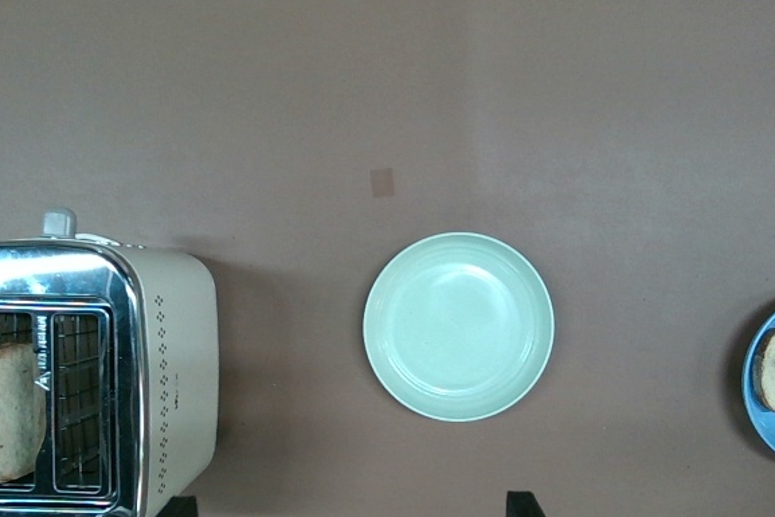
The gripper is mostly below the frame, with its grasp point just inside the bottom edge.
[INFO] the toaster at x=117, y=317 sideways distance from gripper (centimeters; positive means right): -19.4
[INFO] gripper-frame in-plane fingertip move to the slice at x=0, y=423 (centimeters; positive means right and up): (-28.0, -4.2)
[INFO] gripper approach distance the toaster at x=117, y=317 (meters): 0.229
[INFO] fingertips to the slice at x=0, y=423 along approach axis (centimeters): 21.7
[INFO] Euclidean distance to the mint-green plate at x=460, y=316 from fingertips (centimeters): 40.6
